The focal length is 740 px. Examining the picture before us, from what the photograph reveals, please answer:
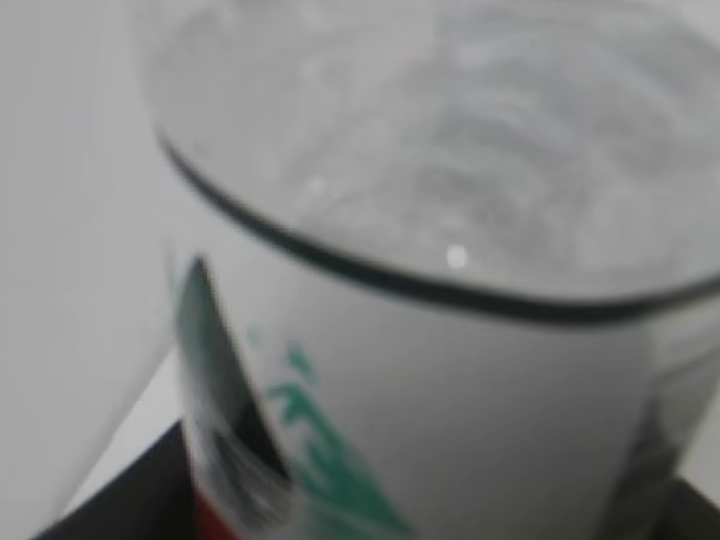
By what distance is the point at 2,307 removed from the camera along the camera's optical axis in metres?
0.324

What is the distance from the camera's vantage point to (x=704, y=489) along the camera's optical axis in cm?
18.8

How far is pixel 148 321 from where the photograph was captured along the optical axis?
1.201 feet

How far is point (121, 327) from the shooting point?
0.358 metres

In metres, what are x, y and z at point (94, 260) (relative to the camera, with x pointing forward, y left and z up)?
(0.345, 0.120, 0.004)

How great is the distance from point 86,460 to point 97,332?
0.202 feet

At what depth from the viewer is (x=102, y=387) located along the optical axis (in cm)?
35.8

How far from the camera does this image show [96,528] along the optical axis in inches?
3.30

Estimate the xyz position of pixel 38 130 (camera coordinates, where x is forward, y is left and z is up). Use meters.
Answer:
(0.320, 0.135, 0.059)

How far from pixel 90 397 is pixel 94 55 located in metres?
0.155

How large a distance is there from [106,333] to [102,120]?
9.8 centimetres

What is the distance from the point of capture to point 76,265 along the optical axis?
1.116 ft

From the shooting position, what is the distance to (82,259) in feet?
1.120

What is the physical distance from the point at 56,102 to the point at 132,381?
134 mm

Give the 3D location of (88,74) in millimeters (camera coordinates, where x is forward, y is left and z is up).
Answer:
(328, 118, 85)

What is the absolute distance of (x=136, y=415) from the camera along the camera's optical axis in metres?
0.369
